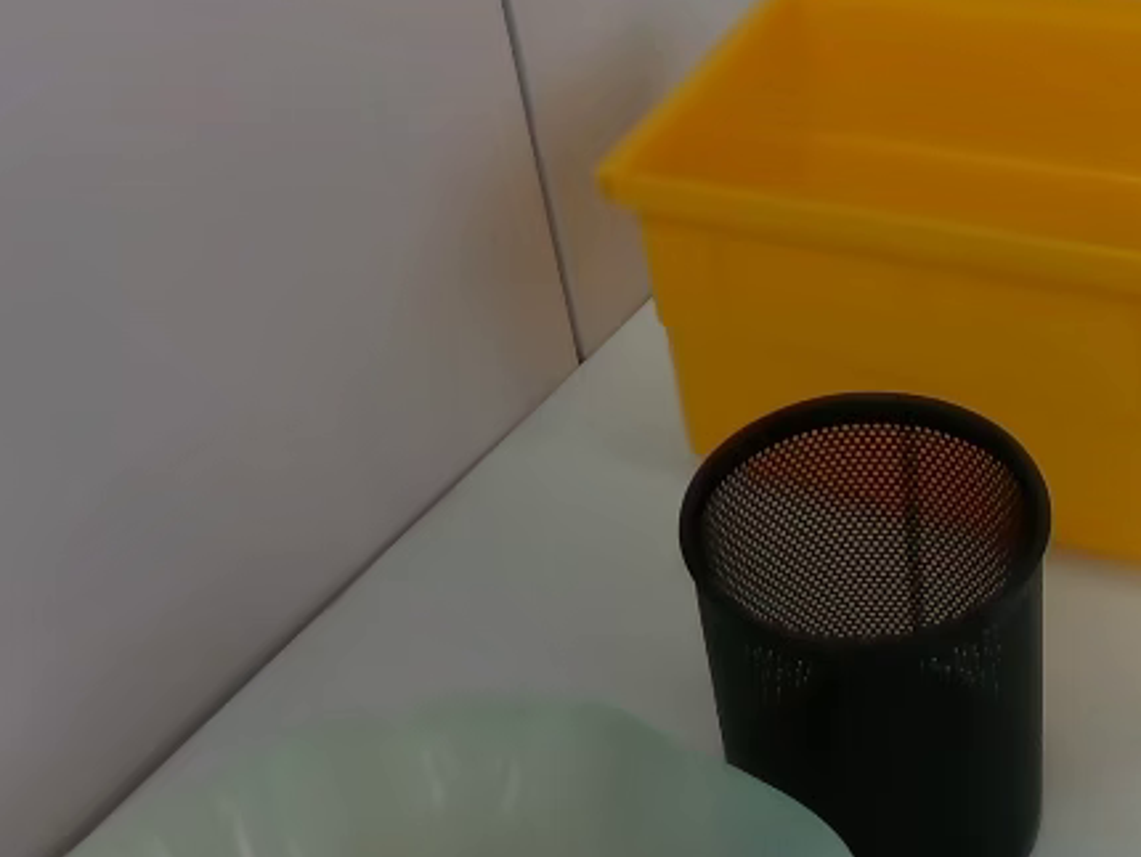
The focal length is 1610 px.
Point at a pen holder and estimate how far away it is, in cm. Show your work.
Location: (869, 648)
Endpoints: (709, 661), (1041, 661)
Apparent span = 1041 - 709 = 332 px
Real span: about 7.5 cm
Distance = focal length * real span / apparent span = 1610 * 7.5 / 332 = 36.4 cm
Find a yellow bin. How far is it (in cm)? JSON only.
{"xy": [1044, 263], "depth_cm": 40.6}
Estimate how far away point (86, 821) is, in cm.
43.6
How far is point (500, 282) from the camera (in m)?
0.531
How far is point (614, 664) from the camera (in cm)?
47.0
